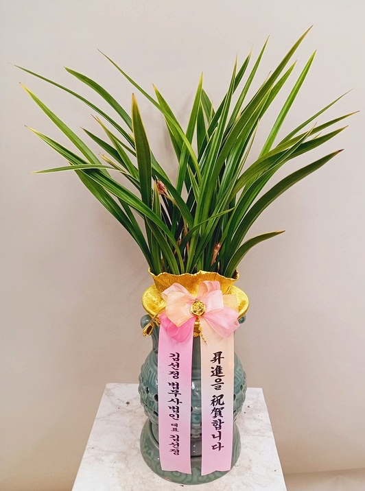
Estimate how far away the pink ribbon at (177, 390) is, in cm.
49.3
